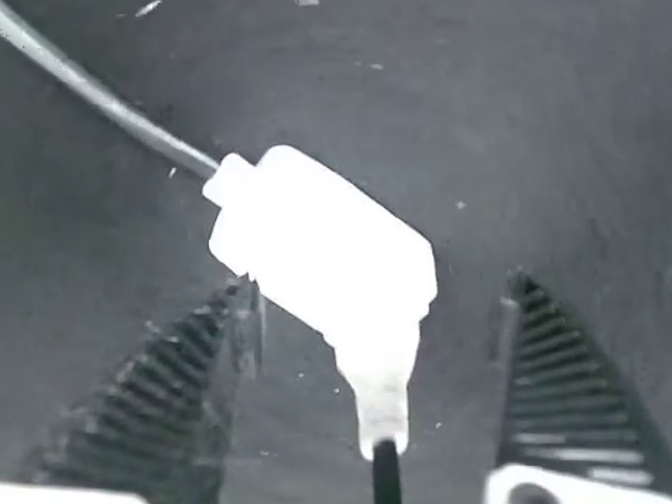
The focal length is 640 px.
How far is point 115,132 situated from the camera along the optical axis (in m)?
0.147

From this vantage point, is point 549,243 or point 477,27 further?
point 549,243

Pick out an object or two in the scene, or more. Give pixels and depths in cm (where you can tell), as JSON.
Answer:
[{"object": "black cable", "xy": [386, 500]}, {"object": "black bench", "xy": [544, 48], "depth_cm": 13.6}, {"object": "white connector", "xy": [324, 249]}, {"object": "grey cable", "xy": [20, 43]}]

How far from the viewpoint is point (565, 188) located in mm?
154

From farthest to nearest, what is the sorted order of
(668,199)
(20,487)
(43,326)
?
(43,326) → (668,199) → (20,487)

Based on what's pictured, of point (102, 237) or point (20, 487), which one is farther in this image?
point (102, 237)

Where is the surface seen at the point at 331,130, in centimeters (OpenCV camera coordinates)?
(-0.1, -2.8, 14.7)

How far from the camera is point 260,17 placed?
0.437ft

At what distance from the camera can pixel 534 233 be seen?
16.1 cm

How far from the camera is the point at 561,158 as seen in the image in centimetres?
15.0

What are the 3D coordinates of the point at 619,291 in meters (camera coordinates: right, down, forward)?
(0.072, 0.010, 0.170)

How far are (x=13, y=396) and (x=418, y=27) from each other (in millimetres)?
158

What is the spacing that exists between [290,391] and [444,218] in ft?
0.233

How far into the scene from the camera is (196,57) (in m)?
0.138

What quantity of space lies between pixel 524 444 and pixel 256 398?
0.112 meters

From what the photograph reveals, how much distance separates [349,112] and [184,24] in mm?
41

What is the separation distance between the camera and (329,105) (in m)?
0.144

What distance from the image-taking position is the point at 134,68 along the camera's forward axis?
13.9 centimetres
